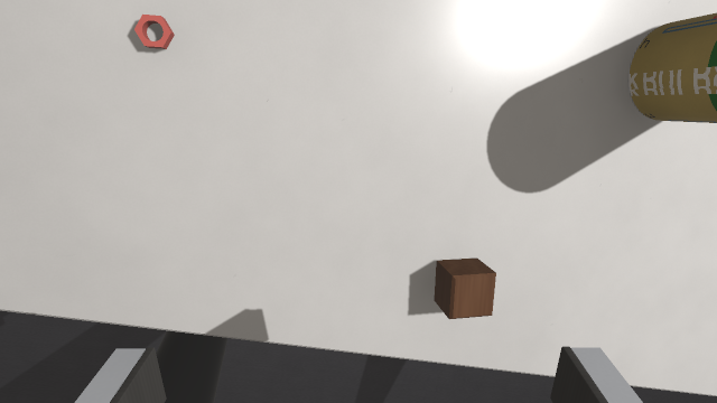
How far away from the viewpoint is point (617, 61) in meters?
0.229

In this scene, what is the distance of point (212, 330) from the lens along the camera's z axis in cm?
22.1

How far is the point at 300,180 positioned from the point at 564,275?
172 millimetres

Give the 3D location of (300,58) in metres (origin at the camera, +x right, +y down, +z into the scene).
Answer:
(-0.028, -0.069, 0.198)

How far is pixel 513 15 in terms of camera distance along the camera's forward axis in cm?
21.3

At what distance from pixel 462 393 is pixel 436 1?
116.2 cm

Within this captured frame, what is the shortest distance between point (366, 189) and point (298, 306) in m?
0.074

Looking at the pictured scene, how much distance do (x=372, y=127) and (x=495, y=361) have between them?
0.549 feet

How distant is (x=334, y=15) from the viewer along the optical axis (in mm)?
197

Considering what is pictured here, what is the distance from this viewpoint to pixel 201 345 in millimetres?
545

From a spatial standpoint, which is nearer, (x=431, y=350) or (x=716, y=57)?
(x=716, y=57)

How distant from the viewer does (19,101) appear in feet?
0.593

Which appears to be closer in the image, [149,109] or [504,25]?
[149,109]

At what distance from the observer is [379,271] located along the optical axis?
23.1 centimetres

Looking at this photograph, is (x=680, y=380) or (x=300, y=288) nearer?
(x=300, y=288)

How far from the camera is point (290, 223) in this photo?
0.216m

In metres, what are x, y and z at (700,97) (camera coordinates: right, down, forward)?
(0.160, -0.049, 0.193)
